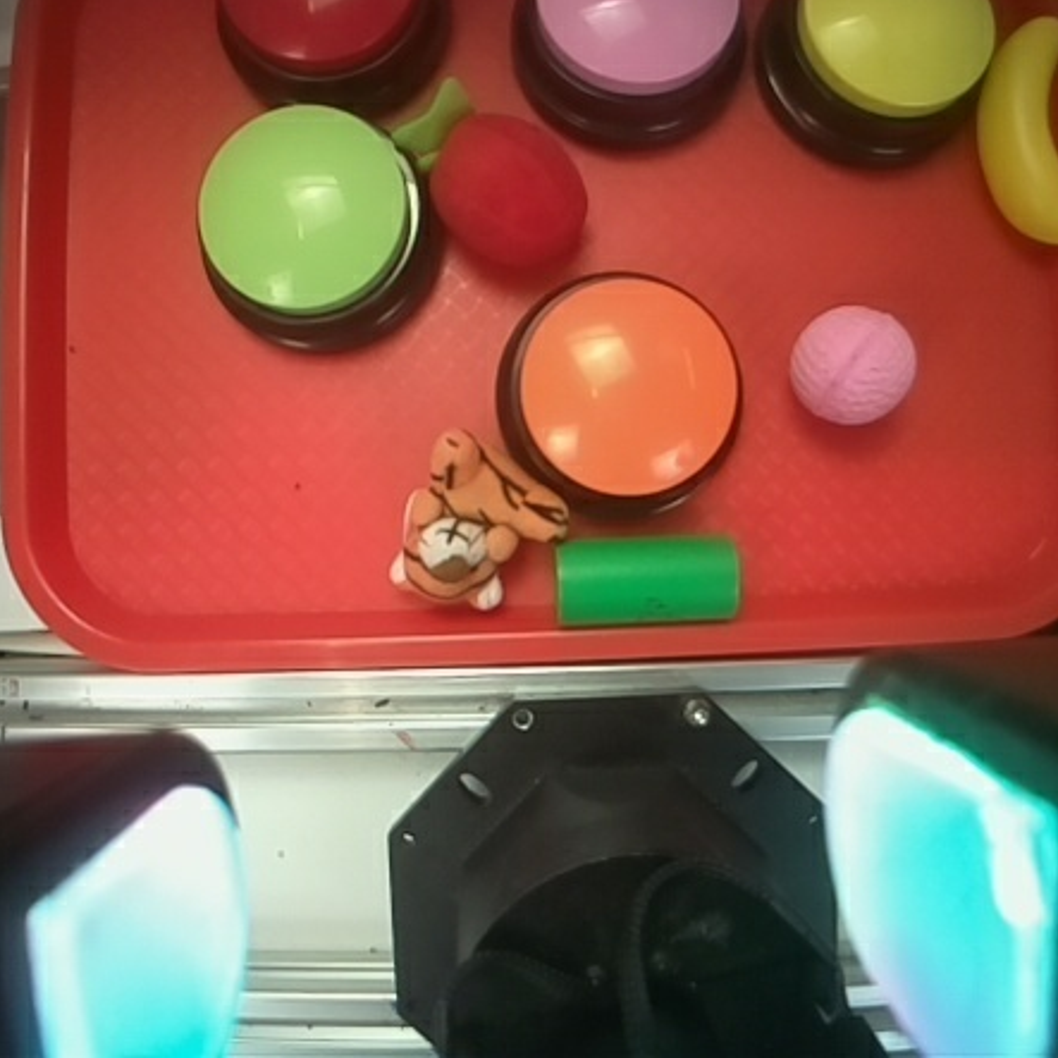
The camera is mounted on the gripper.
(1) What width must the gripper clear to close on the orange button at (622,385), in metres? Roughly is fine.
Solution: 0.08 m
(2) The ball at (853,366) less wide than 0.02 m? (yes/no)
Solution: no
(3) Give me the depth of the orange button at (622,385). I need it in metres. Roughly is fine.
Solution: 0.26 m
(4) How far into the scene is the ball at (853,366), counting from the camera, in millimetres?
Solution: 254 mm
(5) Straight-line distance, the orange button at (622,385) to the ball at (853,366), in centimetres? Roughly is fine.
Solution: 8 cm
